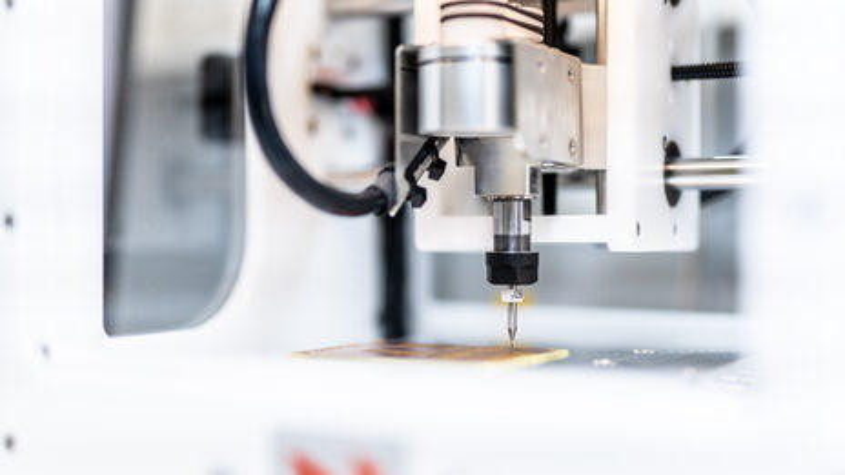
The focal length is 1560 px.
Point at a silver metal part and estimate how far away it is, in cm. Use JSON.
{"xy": [405, 121], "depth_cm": 52.6}
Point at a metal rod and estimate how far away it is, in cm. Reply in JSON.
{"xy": [712, 173], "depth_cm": 58.7}
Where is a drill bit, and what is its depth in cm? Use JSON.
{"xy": [512, 310], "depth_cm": 56.9}
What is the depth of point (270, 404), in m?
0.475
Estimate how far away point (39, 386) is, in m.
0.528
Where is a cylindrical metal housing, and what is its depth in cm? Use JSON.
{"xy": [512, 226], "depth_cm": 55.8}
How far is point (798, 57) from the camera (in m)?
0.416
